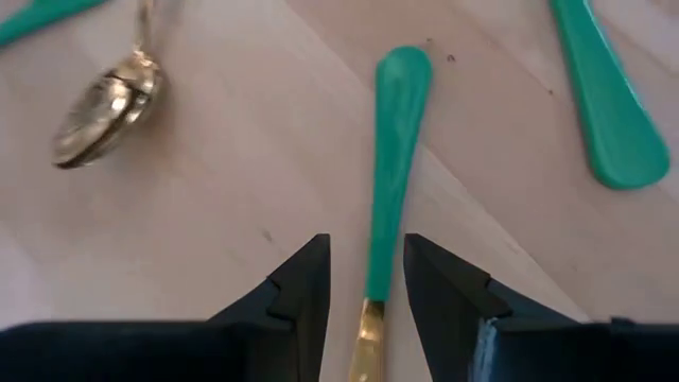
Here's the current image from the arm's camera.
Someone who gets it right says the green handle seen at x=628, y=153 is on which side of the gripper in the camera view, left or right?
right

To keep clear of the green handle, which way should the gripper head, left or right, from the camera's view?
left

